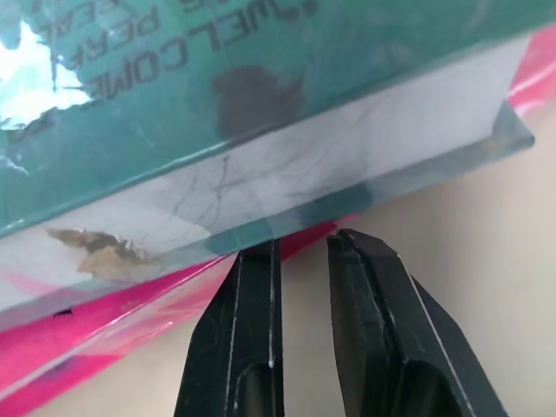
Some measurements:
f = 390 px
Determine whether the point at [406, 288] is positioned at a distance of less than 2 inches from the camera.
No

How far into the scene is the point at [379, 271], counting from the camera (inches)? Roughly is fine. Digits only.
3

Where along the depth axis is the point at [18, 9], counting from the camera (inches)? Roughly is fine. Digits only.
3

